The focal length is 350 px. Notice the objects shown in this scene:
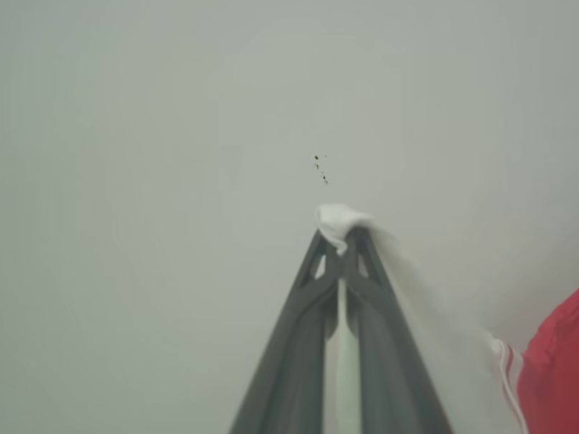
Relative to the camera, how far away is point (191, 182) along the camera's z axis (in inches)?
17.70

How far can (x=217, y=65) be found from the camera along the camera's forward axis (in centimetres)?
44.0

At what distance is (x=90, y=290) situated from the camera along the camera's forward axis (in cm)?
41.1

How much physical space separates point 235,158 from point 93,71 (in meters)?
0.188

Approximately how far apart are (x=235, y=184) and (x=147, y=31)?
0.205m

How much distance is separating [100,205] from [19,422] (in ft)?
0.805

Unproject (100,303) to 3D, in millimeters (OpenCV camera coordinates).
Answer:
(-196, 91, 407)

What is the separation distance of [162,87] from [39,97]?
136 millimetres

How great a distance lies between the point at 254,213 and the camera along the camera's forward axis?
459 millimetres

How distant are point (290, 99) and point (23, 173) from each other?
1.047 feet

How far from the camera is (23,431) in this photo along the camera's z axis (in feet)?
1.357

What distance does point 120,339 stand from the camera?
40.6cm

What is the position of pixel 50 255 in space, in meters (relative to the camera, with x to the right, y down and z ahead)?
(-0.265, 0.043, 0.440)

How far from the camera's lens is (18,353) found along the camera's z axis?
0.410 metres

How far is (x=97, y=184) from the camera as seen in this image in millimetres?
446

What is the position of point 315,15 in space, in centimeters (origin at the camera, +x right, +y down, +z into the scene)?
(3.1, -25.3, 42.9)

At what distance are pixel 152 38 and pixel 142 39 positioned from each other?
0.038ft

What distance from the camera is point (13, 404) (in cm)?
41.3
